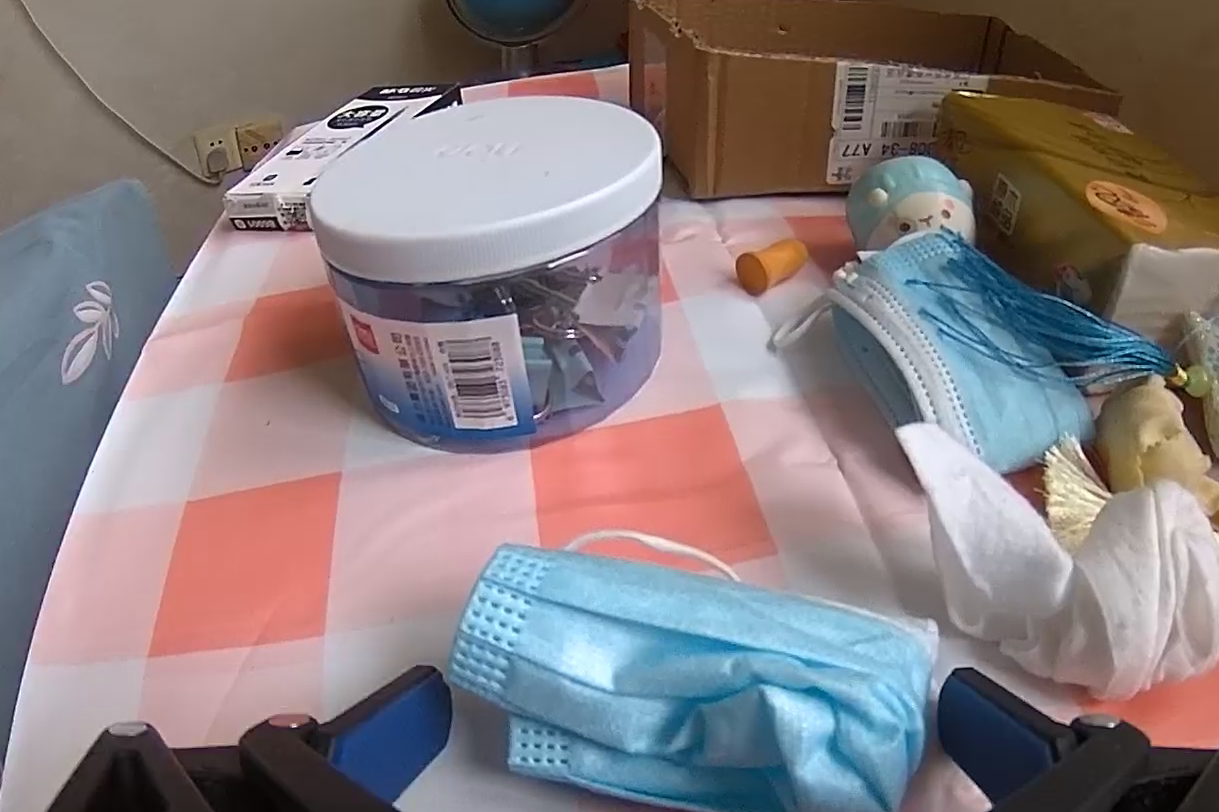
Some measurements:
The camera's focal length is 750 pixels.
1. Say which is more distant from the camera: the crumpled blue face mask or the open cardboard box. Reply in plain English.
The open cardboard box.
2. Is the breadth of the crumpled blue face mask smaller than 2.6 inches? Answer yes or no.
yes
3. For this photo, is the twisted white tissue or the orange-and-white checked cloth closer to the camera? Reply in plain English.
The twisted white tissue, it seems.
